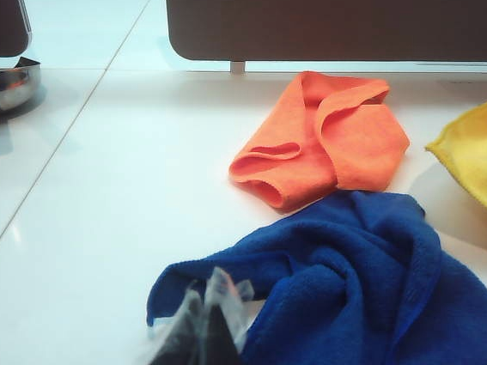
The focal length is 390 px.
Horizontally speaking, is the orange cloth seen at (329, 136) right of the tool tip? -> Yep
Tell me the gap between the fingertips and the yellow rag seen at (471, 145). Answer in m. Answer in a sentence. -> The yellow rag seen at (471, 145) sits 0.331 m from the gripper's fingertips.
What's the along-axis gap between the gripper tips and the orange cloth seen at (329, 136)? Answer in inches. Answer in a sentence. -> The along-axis distance from the fingertips to the orange cloth seen at (329, 136) works out to 11.6 in.
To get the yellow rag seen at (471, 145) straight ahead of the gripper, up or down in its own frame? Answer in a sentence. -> In the tool frame, pointing straight at the yellow rag seen at (471, 145) requires the gripper to move down.
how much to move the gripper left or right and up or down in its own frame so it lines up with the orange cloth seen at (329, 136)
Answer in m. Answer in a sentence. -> To line the gripper up with the orange cloth seen at (329, 136) in its own frame, it should move 0.095 m to the right and 0.092 m down.
